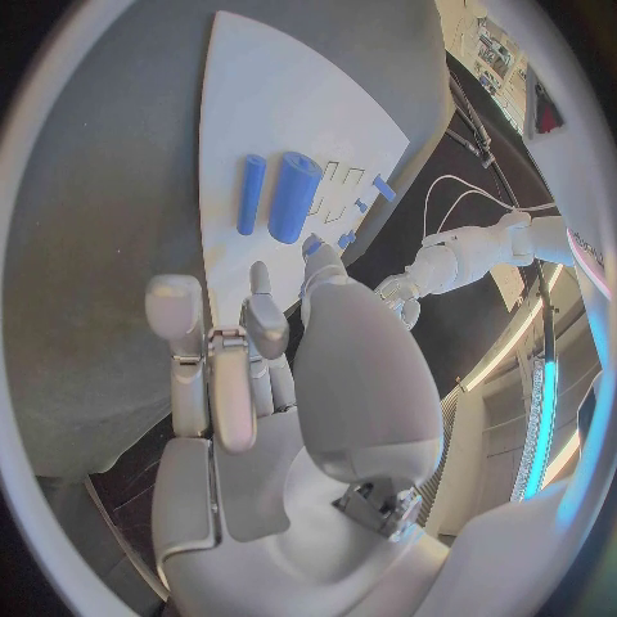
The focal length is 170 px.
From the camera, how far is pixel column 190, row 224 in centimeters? 10.3 cm
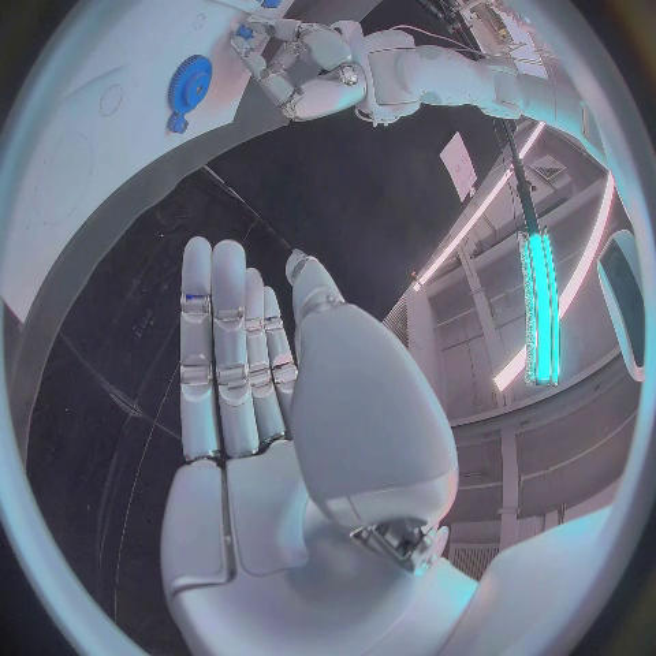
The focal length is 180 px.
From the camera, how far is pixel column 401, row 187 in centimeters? 78.0 cm
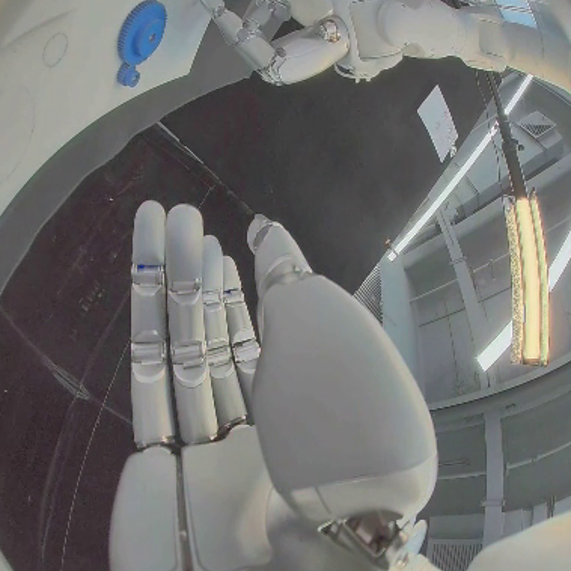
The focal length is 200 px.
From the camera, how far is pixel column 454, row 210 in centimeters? 252.4 cm
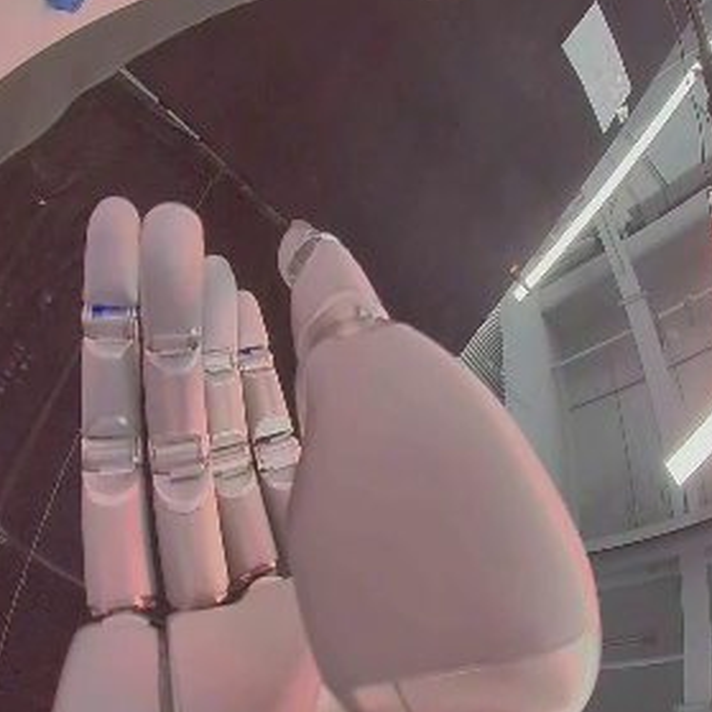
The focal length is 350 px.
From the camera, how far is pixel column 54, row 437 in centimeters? 48.7 cm
